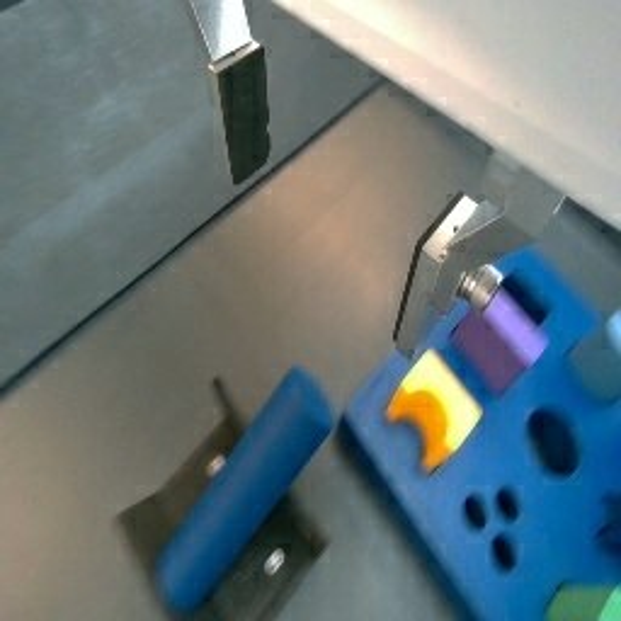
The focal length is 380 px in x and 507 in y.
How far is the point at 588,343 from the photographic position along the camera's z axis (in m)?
0.30

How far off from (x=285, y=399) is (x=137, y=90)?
0.29m

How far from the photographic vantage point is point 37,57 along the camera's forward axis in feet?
1.10

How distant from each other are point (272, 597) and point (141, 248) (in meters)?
0.28

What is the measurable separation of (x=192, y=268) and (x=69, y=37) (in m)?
0.19

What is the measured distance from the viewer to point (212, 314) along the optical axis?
0.39 meters

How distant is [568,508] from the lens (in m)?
0.28

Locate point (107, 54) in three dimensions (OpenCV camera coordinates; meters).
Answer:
(-0.188, -0.184, 0.360)

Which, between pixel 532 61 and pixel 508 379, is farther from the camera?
pixel 508 379

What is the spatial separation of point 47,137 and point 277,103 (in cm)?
24.0

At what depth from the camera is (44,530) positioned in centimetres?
30.7

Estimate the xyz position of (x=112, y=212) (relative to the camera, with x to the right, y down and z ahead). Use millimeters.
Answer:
(-189, -73, 374)

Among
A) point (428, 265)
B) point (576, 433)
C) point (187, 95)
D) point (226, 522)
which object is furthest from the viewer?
point (187, 95)

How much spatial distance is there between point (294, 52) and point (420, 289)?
41.3cm

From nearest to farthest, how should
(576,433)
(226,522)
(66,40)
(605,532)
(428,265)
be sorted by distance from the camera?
(428,265) < (226,522) < (605,532) < (576,433) < (66,40)

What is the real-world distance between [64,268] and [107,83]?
5.50 inches

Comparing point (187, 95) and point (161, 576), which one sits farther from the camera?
point (187, 95)

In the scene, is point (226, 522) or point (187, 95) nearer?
point (226, 522)

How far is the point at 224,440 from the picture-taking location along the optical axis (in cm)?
33.3

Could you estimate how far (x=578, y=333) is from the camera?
0.34 metres

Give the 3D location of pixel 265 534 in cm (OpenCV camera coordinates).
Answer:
(-3.1, 13.7, 30.6)

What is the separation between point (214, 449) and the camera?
1.081 feet

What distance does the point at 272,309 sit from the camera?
0.39 metres
